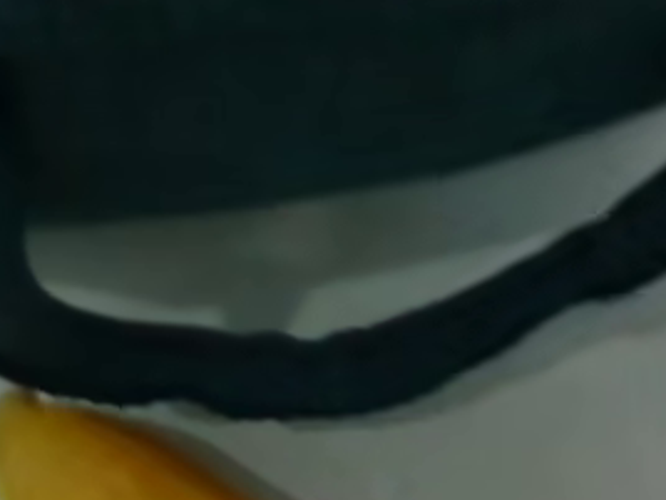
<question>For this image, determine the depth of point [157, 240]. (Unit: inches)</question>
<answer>I'd say 11.3 in.</answer>
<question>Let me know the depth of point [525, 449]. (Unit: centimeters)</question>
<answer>26.7 cm or so.</answer>
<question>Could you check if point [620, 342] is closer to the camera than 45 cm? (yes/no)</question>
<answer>Yes</answer>
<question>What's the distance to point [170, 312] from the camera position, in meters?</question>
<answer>Estimated at 0.283 m.</answer>
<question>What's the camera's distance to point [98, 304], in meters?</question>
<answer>It's roughly 0.286 m from the lens.</answer>
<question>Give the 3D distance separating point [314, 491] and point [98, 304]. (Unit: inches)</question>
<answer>That's roughly 2.2 in.</answer>
